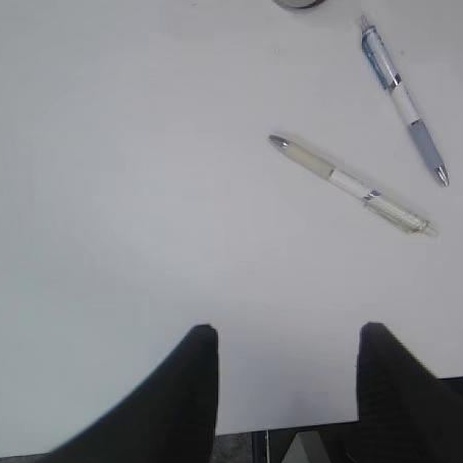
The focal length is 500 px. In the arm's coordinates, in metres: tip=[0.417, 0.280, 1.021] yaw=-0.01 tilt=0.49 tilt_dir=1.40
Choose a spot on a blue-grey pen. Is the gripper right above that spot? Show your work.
Blue-grey pen: pixel (373, 46)
Where the gripper would land: (253, 310)
Gap right in the image ≈ 0.088 m
Gap up in the image ≈ 0.203 m
Image right, in the arm's axes = (cos(yaw), sin(yaw)) = (cos(-0.01), sin(-0.01)) = (1.000, -0.010)
Image up, in the arm's axes = (-sin(yaw), cos(yaw)) = (0.010, 1.000)
Move = gap right × image right + gap up × image up = 0.088 × (1.000, -0.010) + 0.203 × (0.010, 1.000) = (0.090, 0.202) m
Target = tip + move = (0.417, 0.280) + (0.090, 0.202) = (0.507, 0.482) m
Distance to move = √(0.090² + 0.202²) = 0.221 m
Lined up (within 0.02 m)? 0.221 ≥ 0.02, so no
